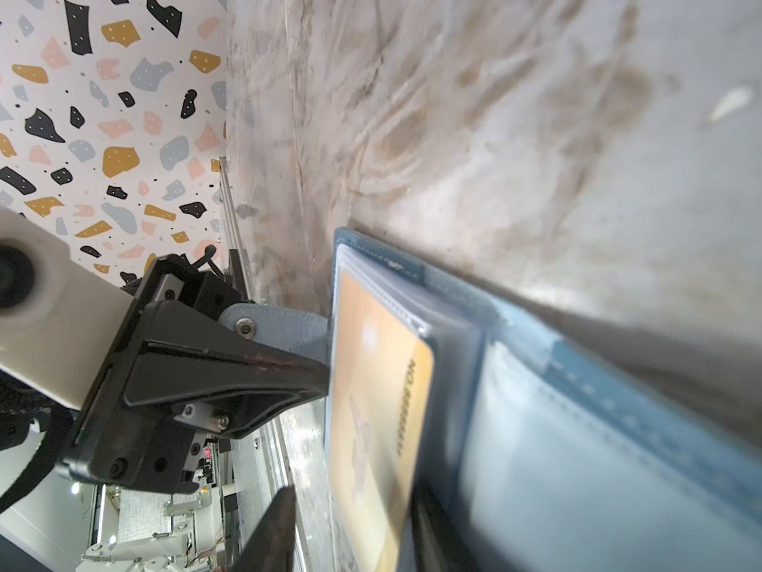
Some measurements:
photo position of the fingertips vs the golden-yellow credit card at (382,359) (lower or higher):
Lower.
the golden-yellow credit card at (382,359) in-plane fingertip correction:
Right: 0.9 cm; up: 3.2 cm.
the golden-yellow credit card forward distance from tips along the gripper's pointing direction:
1.7 cm.
